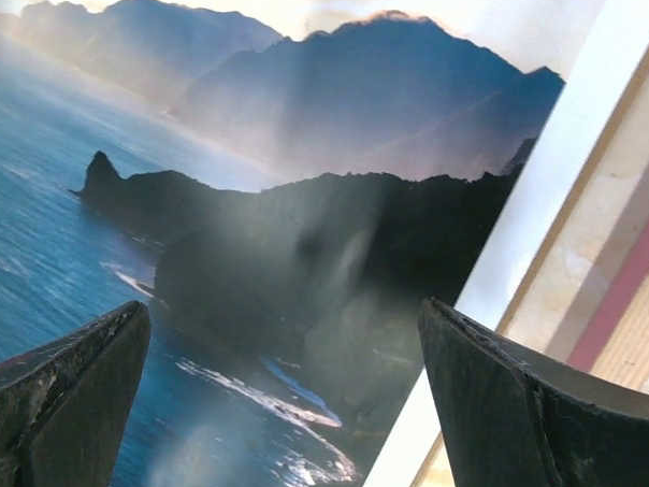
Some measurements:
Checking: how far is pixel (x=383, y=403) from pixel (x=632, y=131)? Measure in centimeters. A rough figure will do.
Around 13 cm
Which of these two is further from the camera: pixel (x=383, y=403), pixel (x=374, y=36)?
Pixel (x=383, y=403)
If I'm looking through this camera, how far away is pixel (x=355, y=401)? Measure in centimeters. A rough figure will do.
Around 20 cm
